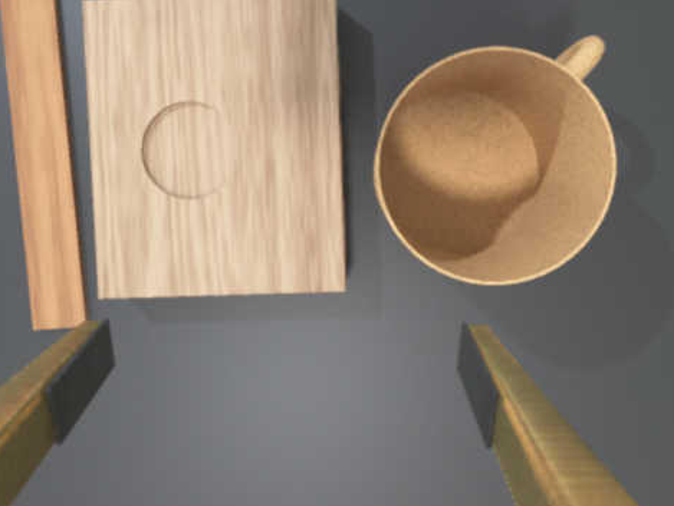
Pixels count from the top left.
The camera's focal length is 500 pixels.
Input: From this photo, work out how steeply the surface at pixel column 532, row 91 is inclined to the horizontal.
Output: ~89°
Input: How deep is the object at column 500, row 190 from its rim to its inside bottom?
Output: ~82 mm
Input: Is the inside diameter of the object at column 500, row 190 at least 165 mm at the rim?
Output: no
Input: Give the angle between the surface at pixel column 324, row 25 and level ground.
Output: ~0°
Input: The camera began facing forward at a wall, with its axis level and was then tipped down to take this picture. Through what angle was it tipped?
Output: ~82°
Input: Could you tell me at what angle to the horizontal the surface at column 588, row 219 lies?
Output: ~89°
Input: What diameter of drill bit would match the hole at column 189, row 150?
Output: ~53 mm
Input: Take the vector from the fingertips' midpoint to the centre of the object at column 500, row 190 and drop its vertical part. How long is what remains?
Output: ~85 mm
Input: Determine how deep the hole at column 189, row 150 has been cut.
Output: ~4 mm
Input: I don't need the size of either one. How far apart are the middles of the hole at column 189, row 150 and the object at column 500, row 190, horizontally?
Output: ~149 mm
